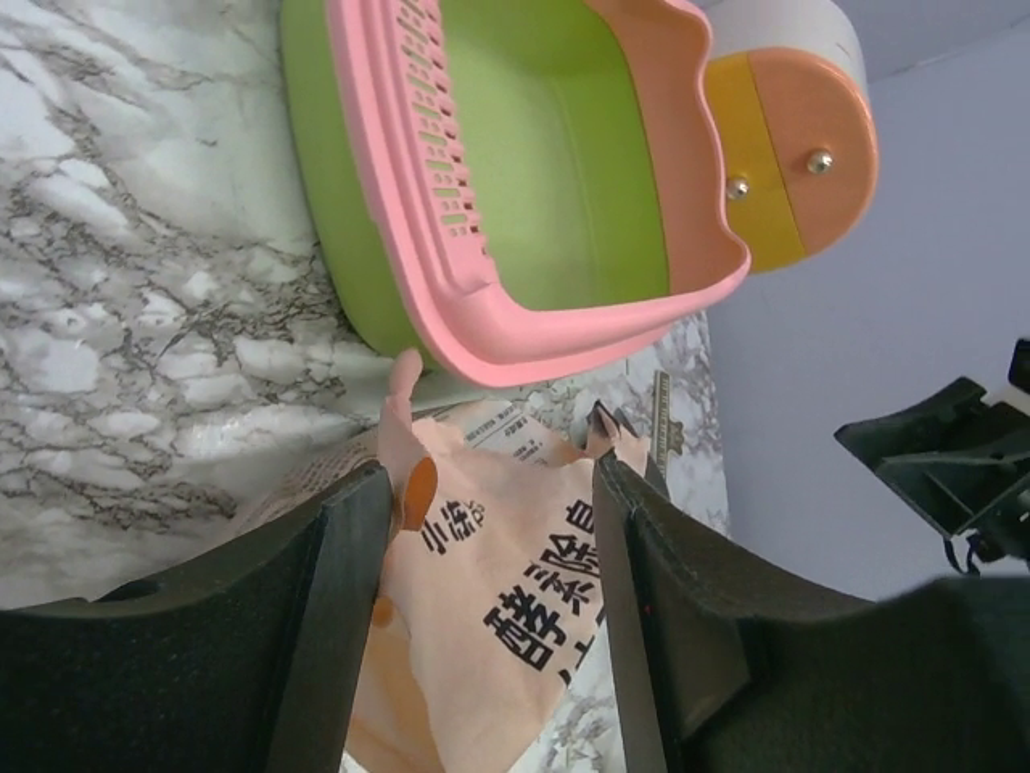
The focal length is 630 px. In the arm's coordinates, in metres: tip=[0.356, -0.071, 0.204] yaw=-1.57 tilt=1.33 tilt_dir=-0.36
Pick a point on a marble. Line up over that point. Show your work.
Marble: pixel (184, 355)
Spot straight below the gripper: (123, 513)
Error right in the image ≈ 0.015 m
Error up in the image ≈ 0.071 m
Image right, in the arm's axes = (cos(yaw), sin(yaw)) = (cos(-1.57), sin(-1.57)) = (0.001, -1.000)
Image up, in the arm's axes = (-sin(yaw), cos(yaw)) = (1.000, 0.001)
Move = error right × image right + error up × image up = 0.015 × (0.001, -1.000) + 0.071 × (1.000, 0.001) = (0.071, -0.015) m
Goal = tip + move = (0.356, -0.071) + (0.071, -0.015) = (0.427, -0.086) m
Length of the move = √(0.071² + (-0.015)²) = 0.073 m
Lined up to begin with (within 0.02 m)? 0.073 ≥ 0.02, so no
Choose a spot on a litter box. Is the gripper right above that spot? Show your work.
Litter box: pixel (517, 181)
Spot straight below the gripper: (123, 513)
Error right in the image ≈ 0.257 m
Error up in the image ≈ 0.286 m
Image right, in the arm's axes = (cos(yaw), sin(yaw)) = (cos(-1.57), sin(-1.57)) = (0.001, -1.000)
Image up, in the arm's axes = (-sin(yaw), cos(yaw)) = (1.000, 0.001)
Move = error right × image right + error up × image up = 0.257 × (0.001, -1.000) + 0.286 × (1.000, 0.001) = (0.286, -0.257) m
Goal = tip + move = (0.356, -0.071) + (0.286, -0.257) = (0.642, -0.328) m
Length of the move = √(0.286² + (-0.257)²) = 0.385 m
Lined up (within 0.02 m)? 0.385 ≥ 0.02, so no
